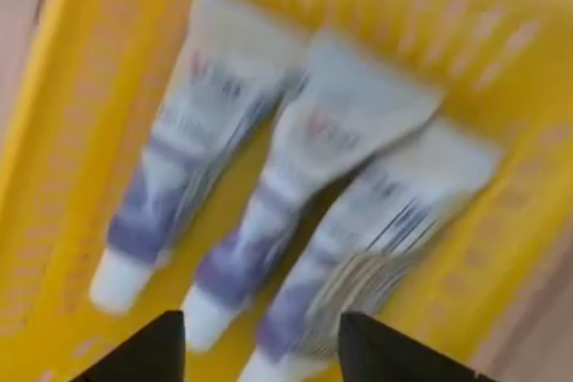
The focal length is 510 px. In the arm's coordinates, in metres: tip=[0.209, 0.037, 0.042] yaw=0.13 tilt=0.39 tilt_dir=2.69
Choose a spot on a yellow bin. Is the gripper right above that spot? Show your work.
Yellow bin: at (105, 120)
Where the gripper would land: (295, 304)
Offset right in the image: about -0.052 m
Offset up in the image: about 0.050 m
Image right, in the arm's axes = (cos(yaw), sin(yaw)) = (cos(0.13), sin(0.13)) = (0.992, 0.130)
Image up, in the arm's axes = (-sin(yaw), cos(yaw)) = (-0.130, 0.992)
Move = offset right * image right + offset up * image up = -0.052 * (0.992, 0.130) + 0.050 * (-0.130, 0.992) = (-0.058, 0.043) m
Goal = tip + move = (0.209, 0.037) + (-0.058, 0.043) = (0.151, 0.080) m
Length of the move = sqrt((-0.058)^2 + 0.043^2) = 0.072 m
Lined up (within 0.02 m)? 0.072 >= 0.02, so no
